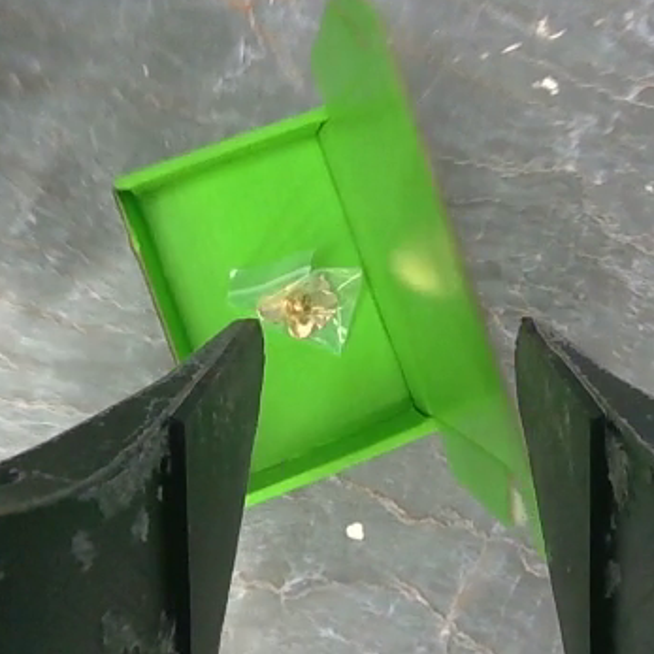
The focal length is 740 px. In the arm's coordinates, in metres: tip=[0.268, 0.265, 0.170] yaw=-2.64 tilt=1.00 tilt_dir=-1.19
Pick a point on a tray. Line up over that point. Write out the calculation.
Tray: at (217, 213)
Where the gripper would land: (322, 333)
Gap right in the image ≈ -0.041 m
Gap up in the image ≈ 0.046 m
Image right, in the arm's axes = (cos(yaw), sin(yaw)) = (cos(-2.64), sin(-2.64)) = (-0.877, -0.481)
Image up, in the arm's axes = (-sin(yaw), cos(yaw)) = (0.481, -0.877)
Move = gap right × image right + gap up × image up = -0.041 × (-0.877, -0.481) + 0.046 × (0.481, -0.877) = (0.058, -0.021) m
Goal = tip + move = (0.268, 0.265) + (0.058, -0.021) = (0.326, 0.244) m
Length of the move = √(0.058² + (-0.021)²) = 0.062 m
Lined up before moving (within 0.02 m)? 0.062 ≥ 0.02, so no
